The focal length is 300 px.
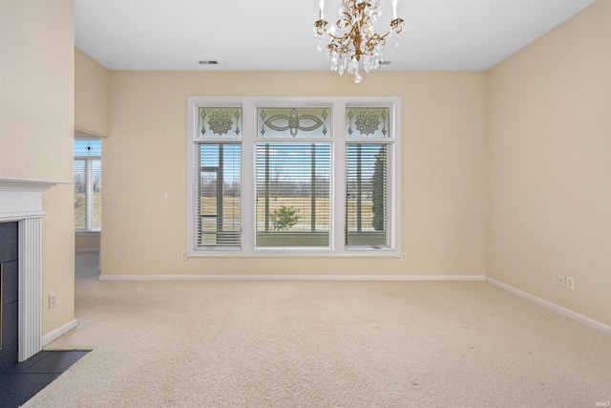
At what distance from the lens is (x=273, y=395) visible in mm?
1848

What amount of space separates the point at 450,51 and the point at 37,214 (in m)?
4.56

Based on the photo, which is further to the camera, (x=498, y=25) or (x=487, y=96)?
(x=487, y=96)

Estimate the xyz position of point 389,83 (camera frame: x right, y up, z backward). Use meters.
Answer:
(1.21, 1.74, -4.38)

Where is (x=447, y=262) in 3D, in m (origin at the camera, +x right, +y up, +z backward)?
(2.07, -0.85, -4.43)

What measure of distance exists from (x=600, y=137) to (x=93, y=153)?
8.53 meters

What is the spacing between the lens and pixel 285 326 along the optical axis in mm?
2824

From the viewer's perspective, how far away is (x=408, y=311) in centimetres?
319

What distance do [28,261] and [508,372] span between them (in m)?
3.54

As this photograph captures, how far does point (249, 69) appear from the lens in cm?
430

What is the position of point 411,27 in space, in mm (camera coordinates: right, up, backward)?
(1140, 1892, -3248)

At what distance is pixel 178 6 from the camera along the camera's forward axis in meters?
2.91

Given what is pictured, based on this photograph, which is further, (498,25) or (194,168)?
(194,168)

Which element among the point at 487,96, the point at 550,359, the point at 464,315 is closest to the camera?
the point at 550,359

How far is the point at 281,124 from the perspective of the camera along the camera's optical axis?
4.47m

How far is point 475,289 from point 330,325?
2.35 meters

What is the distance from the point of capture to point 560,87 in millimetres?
3170

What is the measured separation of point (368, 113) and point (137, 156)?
11.2 feet

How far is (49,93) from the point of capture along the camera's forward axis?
2473 mm

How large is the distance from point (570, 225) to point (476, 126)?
1.88 metres

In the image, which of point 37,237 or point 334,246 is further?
point 334,246

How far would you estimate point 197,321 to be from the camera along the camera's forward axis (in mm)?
2928

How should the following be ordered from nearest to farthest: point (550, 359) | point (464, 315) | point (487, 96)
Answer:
1. point (550, 359)
2. point (464, 315)
3. point (487, 96)
